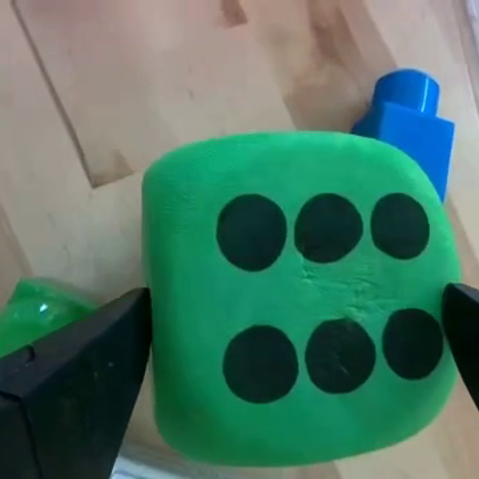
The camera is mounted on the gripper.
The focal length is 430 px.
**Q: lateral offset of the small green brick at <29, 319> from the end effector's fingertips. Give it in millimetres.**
Left 87 millimetres

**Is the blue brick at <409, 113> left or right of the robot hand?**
Right

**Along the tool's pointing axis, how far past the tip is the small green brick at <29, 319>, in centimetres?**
2.4 centimetres

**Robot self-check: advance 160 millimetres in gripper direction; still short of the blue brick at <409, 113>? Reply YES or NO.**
NO

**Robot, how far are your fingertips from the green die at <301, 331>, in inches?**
0.5 inches

